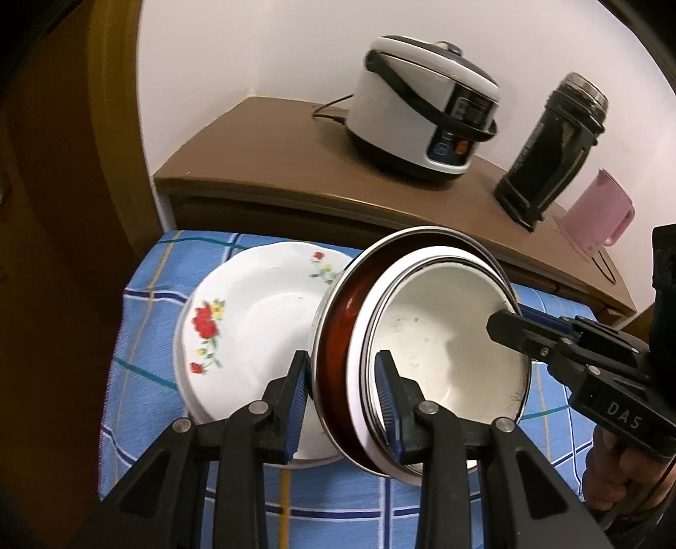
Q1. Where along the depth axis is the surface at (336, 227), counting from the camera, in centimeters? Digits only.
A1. 32

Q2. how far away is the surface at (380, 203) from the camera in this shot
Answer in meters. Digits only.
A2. 0.29

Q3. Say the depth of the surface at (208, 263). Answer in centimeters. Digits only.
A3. 24

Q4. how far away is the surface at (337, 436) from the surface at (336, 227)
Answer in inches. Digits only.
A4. 10

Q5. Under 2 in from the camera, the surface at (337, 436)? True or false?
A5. false

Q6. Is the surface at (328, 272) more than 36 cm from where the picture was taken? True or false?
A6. false

